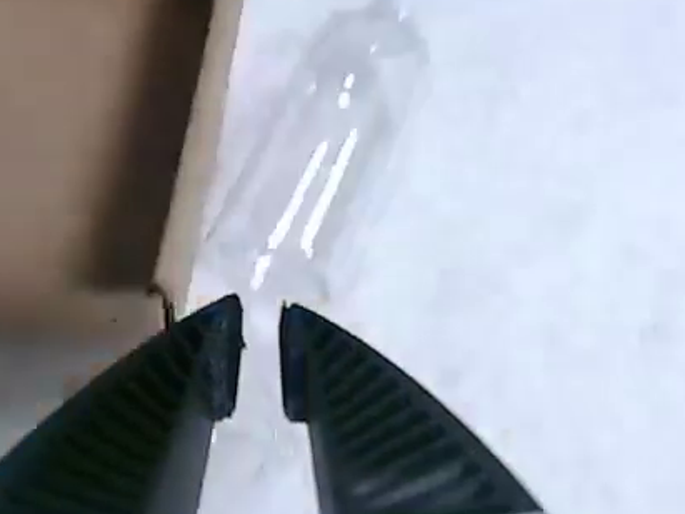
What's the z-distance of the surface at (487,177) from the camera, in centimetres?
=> That's 26 centimetres.
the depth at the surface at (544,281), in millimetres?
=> 244 millimetres from the camera.
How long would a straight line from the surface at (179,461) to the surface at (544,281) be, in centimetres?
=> I get 17 centimetres.
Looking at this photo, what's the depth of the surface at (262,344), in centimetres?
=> 22 centimetres, roughly.
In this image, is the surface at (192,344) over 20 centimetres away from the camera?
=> No.
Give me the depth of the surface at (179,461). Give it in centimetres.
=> About 10 centimetres from the camera.
